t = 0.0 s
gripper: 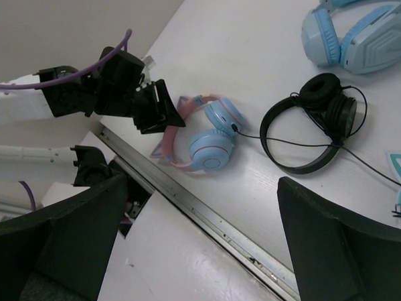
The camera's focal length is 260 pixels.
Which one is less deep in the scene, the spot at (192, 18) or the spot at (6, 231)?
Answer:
spot at (6, 231)
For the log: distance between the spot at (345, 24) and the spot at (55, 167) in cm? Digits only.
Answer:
63.2
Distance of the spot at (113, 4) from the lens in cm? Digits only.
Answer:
74.5
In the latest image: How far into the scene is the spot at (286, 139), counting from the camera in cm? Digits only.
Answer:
47.5
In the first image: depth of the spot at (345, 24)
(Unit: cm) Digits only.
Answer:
50.4
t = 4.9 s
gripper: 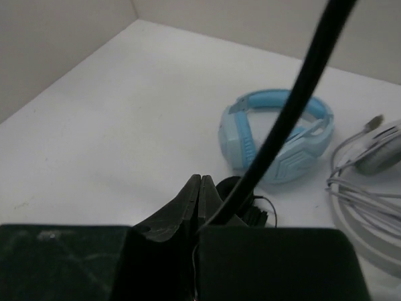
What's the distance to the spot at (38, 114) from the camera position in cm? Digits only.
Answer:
67.6
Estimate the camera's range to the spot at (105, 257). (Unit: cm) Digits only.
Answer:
3.2
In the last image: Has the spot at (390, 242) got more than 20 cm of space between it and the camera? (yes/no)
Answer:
Yes.
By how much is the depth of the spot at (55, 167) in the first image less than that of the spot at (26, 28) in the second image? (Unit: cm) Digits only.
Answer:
12.9
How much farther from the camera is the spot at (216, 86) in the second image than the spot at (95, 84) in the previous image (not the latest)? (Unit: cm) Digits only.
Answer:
20.1
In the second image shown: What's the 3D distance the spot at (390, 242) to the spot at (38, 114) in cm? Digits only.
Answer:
78.3
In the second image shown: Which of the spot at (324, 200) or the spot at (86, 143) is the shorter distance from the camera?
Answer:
spot at (324, 200)
